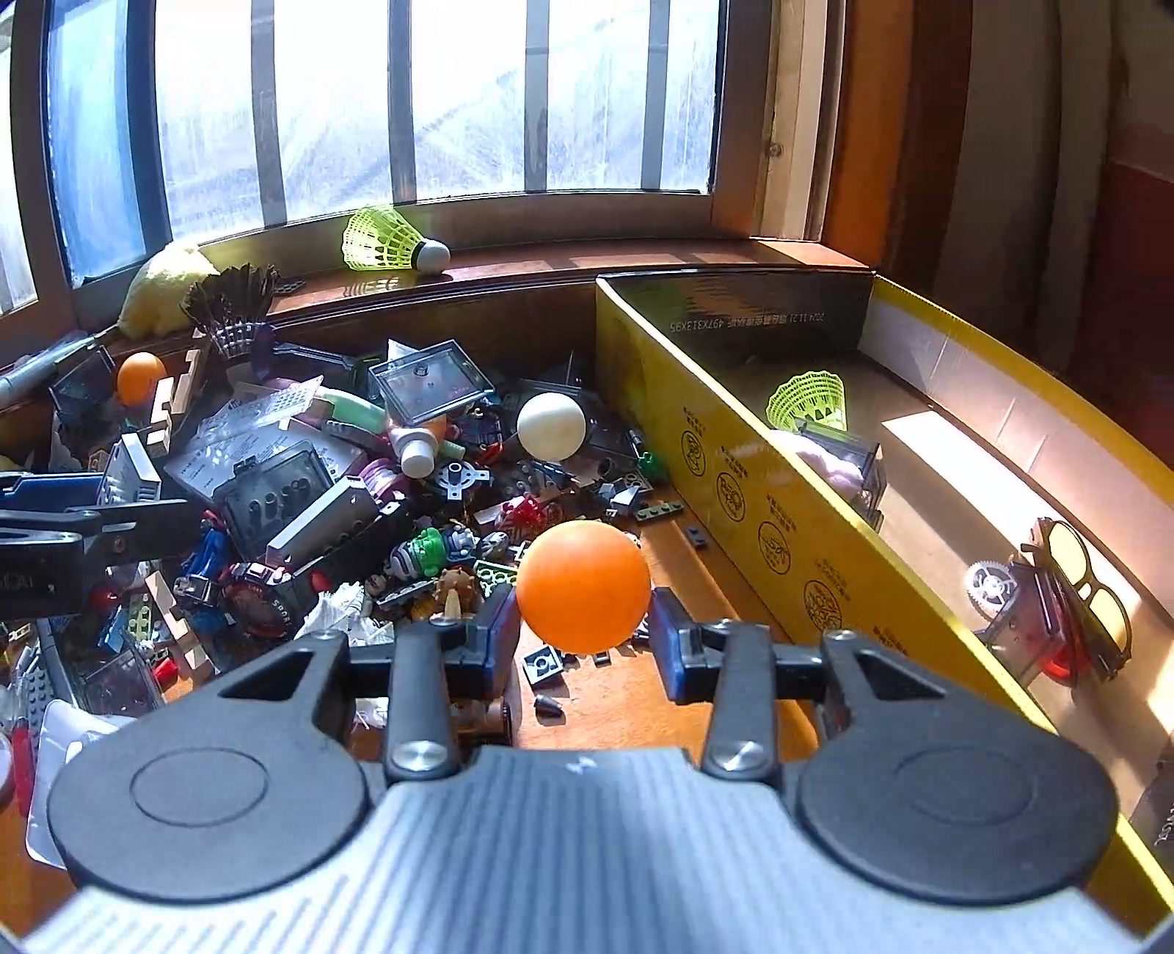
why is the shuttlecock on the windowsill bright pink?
It isn't pink, the shuttlecock on the windowsill is yellow-green with a white tip.
How far should the jaws open to grab the orange ball at (584, 585)? Round it.
0.03 meters.
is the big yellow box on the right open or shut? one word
Open
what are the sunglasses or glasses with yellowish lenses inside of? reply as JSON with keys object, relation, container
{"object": "glasses", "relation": "in", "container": "yellow cardboard box"}
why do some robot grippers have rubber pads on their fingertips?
Rubber adds friction and a bit of give, so the gripper can hold things without slipping or crushing them.
